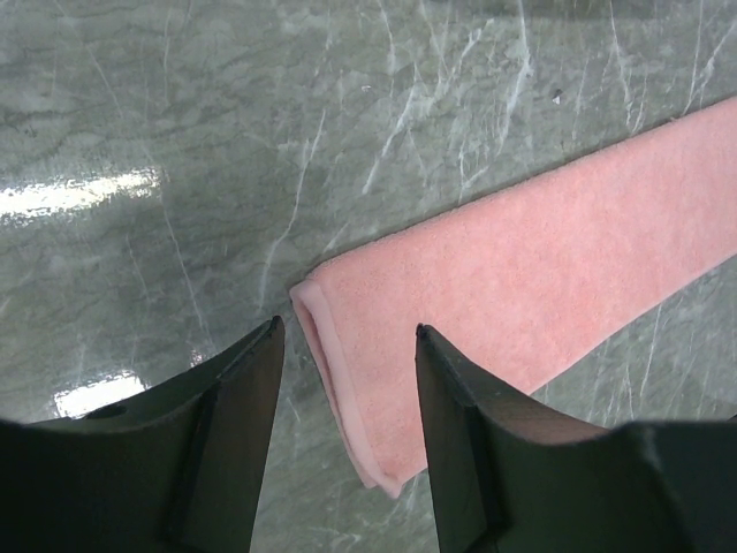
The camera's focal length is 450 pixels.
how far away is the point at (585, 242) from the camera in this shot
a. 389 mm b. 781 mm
a. 389 mm
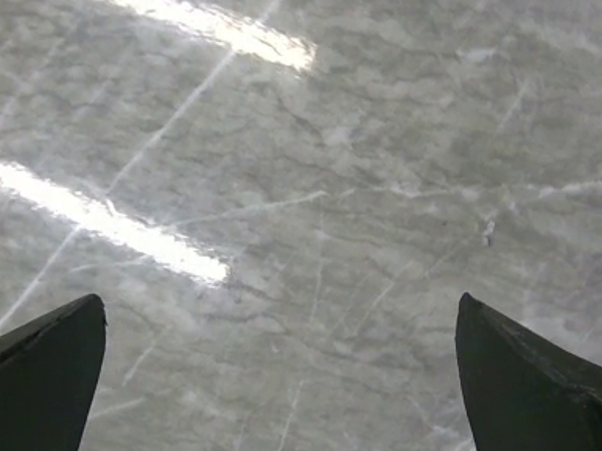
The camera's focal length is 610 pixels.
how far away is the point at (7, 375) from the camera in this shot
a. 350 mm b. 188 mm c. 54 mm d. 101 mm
d. 101 mm
